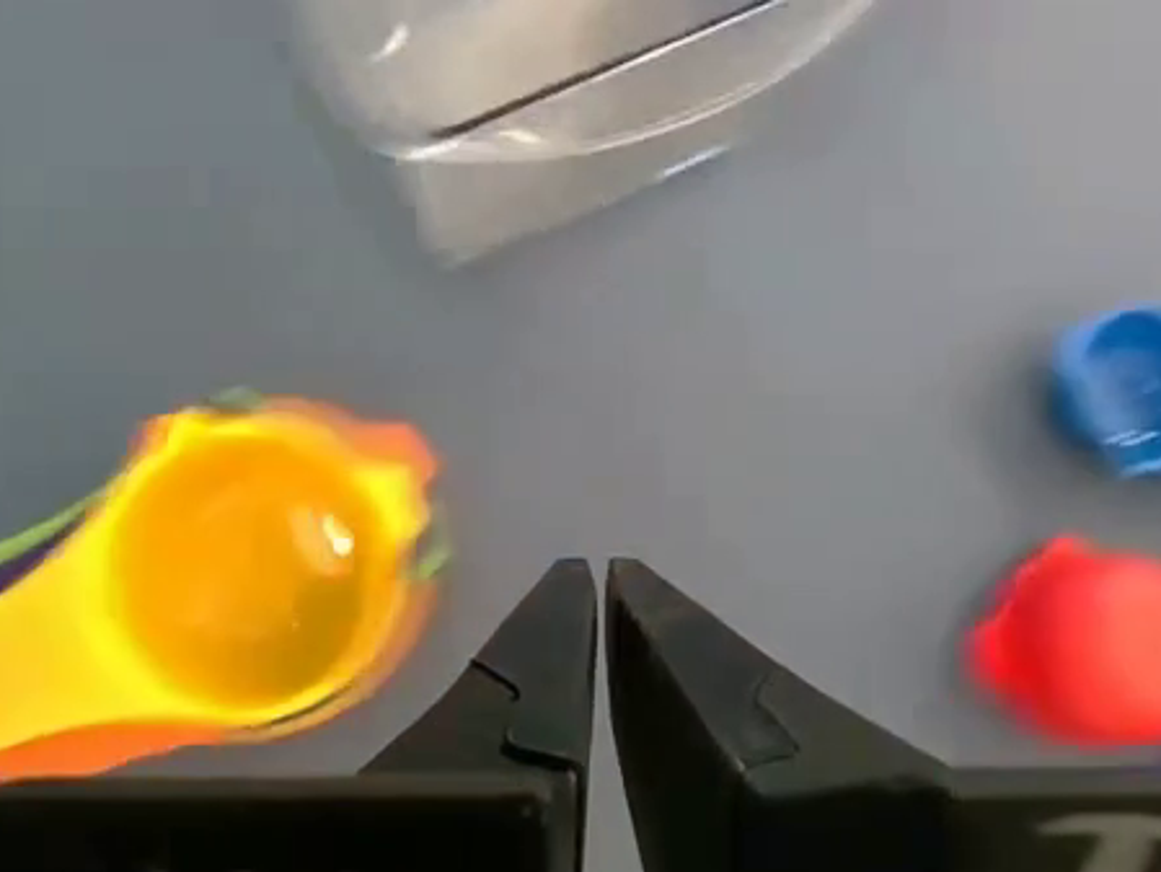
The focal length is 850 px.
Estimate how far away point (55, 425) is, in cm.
27.6
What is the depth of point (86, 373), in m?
0.28
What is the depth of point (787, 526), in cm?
28.2
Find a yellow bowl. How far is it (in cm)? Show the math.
Location: (215, 617)
Opposite edges: (119, 473), (173, 745)
Span in the image = √((173 − 119)² + (745 − 473)²) = 277 px
Actual span ≈ 6.9 cm
Distance = focal length × actual span / span in the image = 850 × 6.9 / 277 = 21.2 cm
